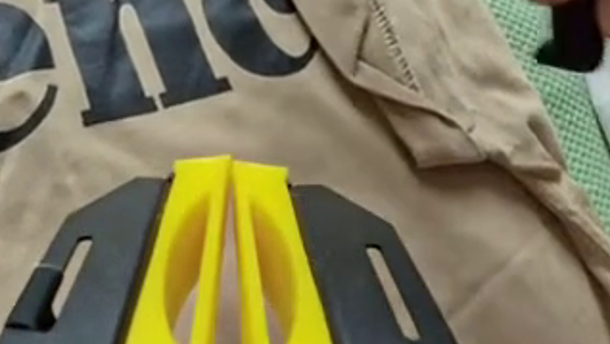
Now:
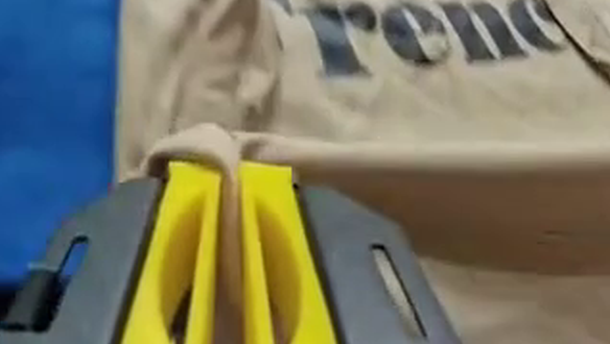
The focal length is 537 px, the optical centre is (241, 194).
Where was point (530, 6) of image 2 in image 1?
out of view
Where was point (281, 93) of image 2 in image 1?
out of view
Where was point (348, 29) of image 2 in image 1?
out of view
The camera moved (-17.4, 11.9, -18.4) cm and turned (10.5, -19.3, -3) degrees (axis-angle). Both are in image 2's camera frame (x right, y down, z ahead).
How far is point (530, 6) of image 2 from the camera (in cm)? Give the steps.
In image 1: out of view, so can't triangulate
Depth ≈ 45.3 cm
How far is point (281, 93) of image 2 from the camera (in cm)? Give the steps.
In image 1: out of view, so can't triangulate
Depth ≈ 37.2 cm
